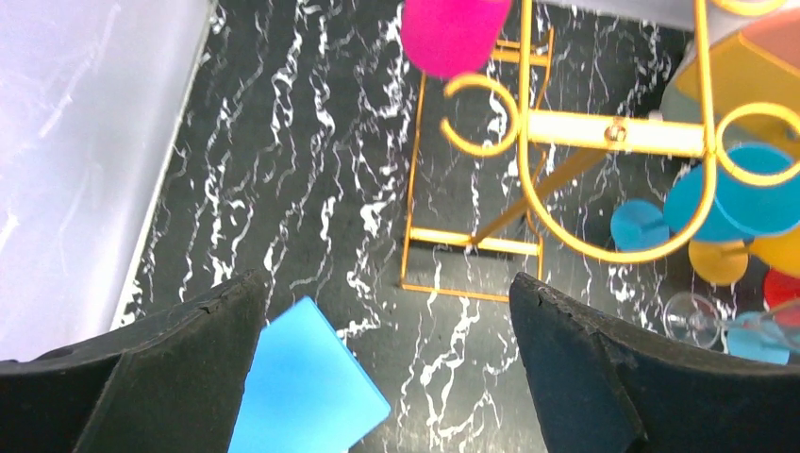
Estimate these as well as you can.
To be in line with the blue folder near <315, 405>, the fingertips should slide 8.2cm left.
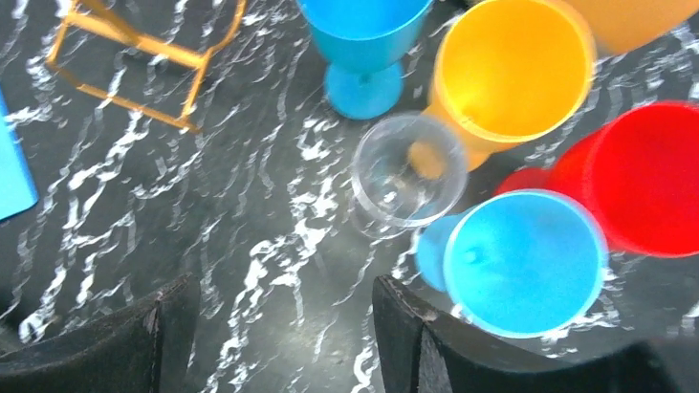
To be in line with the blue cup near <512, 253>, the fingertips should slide 16.3cm right.
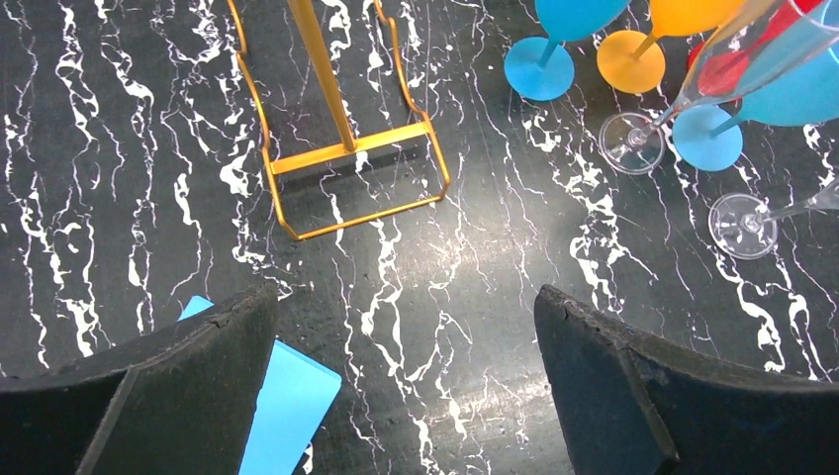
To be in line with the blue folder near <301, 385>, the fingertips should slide 9.7cm left.
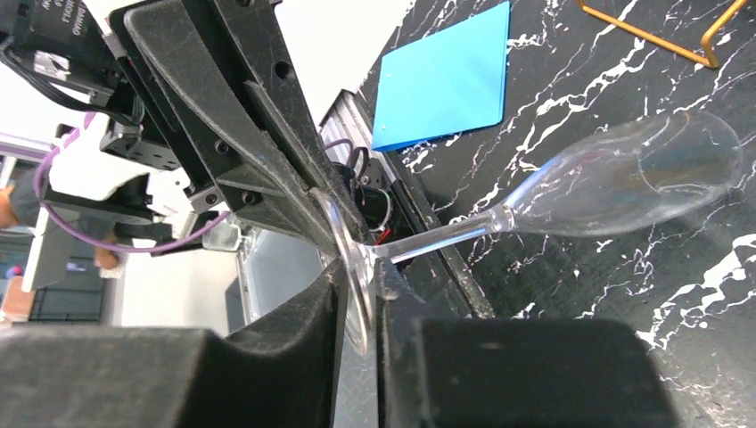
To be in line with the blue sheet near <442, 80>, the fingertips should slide 10.2cm right.
